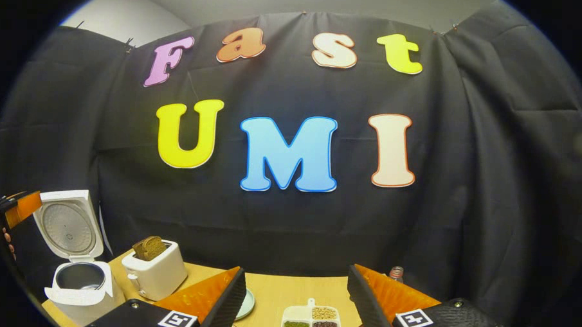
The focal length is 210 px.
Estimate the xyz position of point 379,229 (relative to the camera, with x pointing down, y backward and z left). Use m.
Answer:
(0.260, -0.648, -0.311)

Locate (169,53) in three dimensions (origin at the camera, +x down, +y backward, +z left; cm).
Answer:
(-63.3, -74.4, 59.1)

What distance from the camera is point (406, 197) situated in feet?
2.14

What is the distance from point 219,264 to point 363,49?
1.15 metres

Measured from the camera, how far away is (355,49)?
73.0 cm

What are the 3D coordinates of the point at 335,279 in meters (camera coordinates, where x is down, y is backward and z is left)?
(0.430, -0.568, -0.145)

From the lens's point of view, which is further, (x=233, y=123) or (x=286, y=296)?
(x=233, y=123)

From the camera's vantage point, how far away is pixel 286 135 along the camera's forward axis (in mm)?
699

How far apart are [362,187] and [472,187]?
1.413 feet

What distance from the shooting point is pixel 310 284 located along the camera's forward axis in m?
0.55

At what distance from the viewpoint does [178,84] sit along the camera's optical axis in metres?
0.73

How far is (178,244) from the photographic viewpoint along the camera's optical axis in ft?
2.23

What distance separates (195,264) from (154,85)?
900mm

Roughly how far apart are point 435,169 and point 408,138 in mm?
170

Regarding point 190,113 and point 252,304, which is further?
point 190,113

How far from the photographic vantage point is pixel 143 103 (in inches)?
28.58

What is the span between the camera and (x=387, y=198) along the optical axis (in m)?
0.66

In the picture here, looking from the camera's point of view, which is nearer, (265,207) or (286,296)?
(286,296)

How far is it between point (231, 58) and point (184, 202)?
2.225 feet

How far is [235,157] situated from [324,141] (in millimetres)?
312

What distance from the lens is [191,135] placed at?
27.99 inches
